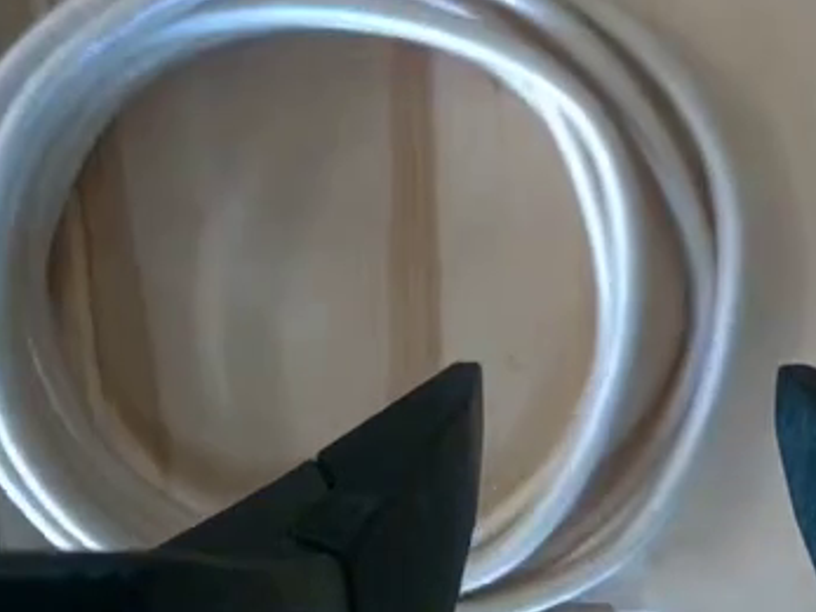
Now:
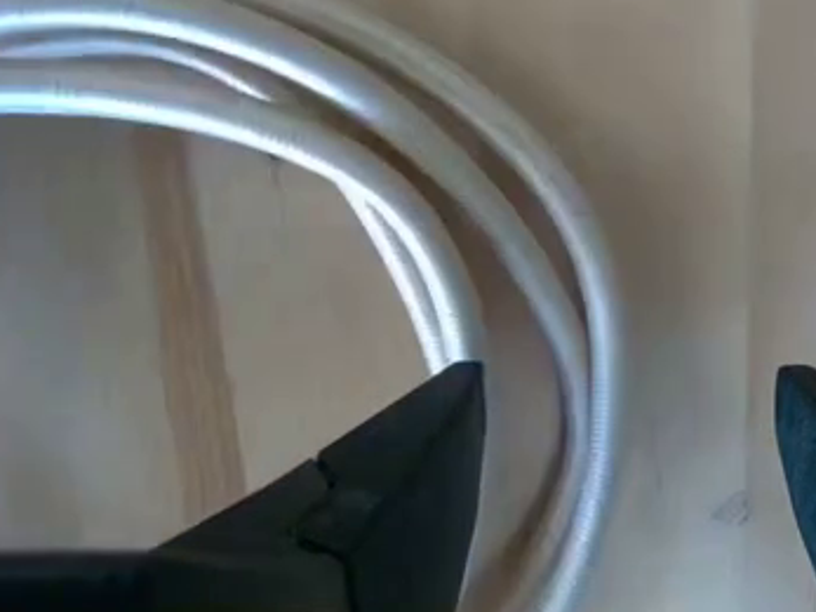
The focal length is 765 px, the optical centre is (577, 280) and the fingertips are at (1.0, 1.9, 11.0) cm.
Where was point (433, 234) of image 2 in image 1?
[607, 140]
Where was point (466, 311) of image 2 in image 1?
[636, 208]
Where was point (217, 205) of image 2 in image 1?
[447, 123]
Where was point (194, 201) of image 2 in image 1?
[432, 119]
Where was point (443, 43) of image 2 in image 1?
[628, 3]
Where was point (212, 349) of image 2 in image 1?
[429, 242]
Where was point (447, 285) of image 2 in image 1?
[615, 186]
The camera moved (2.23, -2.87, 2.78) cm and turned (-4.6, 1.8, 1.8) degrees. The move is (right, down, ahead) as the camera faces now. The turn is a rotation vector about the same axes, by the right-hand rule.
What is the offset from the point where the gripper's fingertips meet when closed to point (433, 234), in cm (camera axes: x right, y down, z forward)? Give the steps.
Same point in image 1: (607, 140)
Lens distortion: small
Corrected for the turn = (607, 140) rotated by (4.6, -1.8, -1.8) degrees = (578, 75)
Disparity in y = 75 - 234 = -159 px
Pixels from centre = 75 - 280 = -205 px
Depth = (focal length × move down - pixels from centre × move ahead) / disparity = (765 × (-2.87) - (-205) × 2.78) / (-159) = (-2195.55 - (-569.9)) / (-159) = -1625.65 / (-159) = 10.2 cm
Right of the camera = (x - centre x) × depth / focal length = (433 - 577) × 10.2 / 765 = -1.9 cm
Down from the camera = (y - centre y) × depth / focal length = (234 - 280) × 10.2 / 765 = -0.6 cm
From the fingertips = (right, down, depth) - fingertips = (-1.9, -0.6, 10.2) - (1.0, 1.9, 11.0) = (-2.9, -2.5, -0.8) cm
Between the fingers? no
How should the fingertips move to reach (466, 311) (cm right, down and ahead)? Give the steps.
Same point in image 1: (636, 208)
Lens distortion: small
Corrected for the turn = (636, 208) rotated by (4.6, -1.8, -1.8) degrees = (609, 144)
Disparity in y = 144 - 311 = -167 px
Pixels from centre = 144 - 280 = -136 px
Depth = (focal length × move down - pixels from centre × move ahead) / disparity = (765 × (-2.87) - (-136) × 2.78) / (-167) = (-2195.55 - (-378.08)) / (-167) = -1817.47 / (-167) = 10.9 cm
Right of the camera = (x - centre x) × depth / focal length = (466 - 577) × 10.9 / 765 = -1.6 cm
Down from the camera = (y - centre y) × depth / focal length = (311 - 280) × 10.9 / 765 = 0.4 cm
From the fingertips = (right, down, depth) - fingertips = (-1.6, 0.4, 10.9) - (1.0, 1.9, 11.0) = (-2.6, -1.5, -0.1) cm
Between the fingers? maybe
